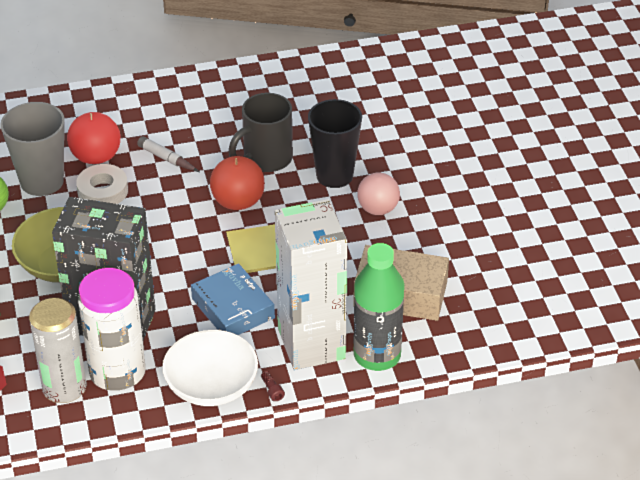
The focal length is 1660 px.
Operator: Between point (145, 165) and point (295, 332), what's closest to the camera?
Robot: point (295, 332)
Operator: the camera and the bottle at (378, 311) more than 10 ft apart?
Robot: no
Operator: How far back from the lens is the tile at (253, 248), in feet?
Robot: 7.1 ft
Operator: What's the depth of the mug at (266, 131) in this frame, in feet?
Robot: 7.3 ft
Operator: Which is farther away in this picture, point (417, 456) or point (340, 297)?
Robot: point (417, 456)
